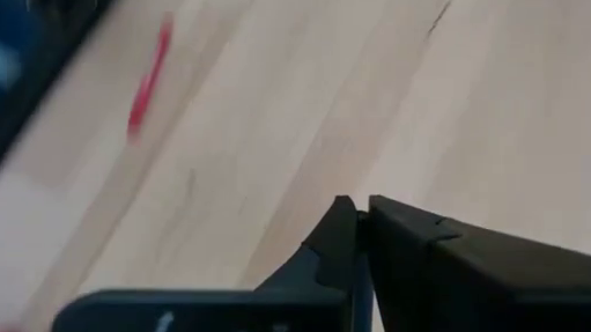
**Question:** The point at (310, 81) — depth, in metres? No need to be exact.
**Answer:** 0.28 metres.

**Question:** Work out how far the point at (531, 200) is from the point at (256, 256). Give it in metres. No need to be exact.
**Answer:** 0.21 metres.

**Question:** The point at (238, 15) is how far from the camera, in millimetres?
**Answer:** 287 millimetres.

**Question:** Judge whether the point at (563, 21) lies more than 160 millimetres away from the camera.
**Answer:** Yes.

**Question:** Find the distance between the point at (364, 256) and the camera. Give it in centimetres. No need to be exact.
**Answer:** 10 centimetres.

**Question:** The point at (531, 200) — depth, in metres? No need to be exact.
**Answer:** 0.27 metres.

